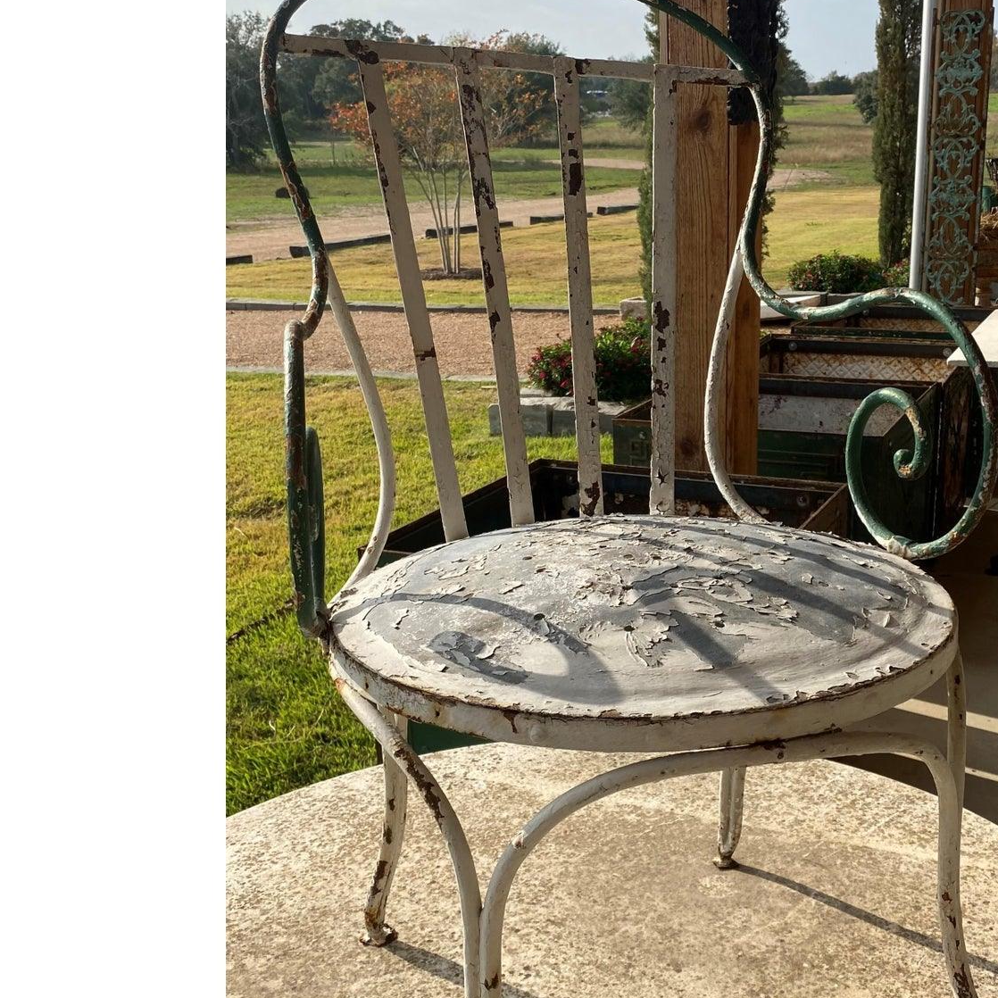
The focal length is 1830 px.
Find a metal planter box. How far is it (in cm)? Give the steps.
Location: (618, 497)
Edges: (382, 566), (840, 485)
Apparent span = √((840 - 382)² + (566 - 485)²) = 465 px
True span ≈ 53.4 cm
Depth = focal length × true span / apparent span = 1830 × 53.4 / 465 = 210.2 cm
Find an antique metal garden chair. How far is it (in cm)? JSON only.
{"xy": [611, 583], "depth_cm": 125.4}
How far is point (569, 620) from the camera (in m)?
1.210
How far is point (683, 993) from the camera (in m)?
1.423
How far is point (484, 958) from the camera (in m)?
1.151
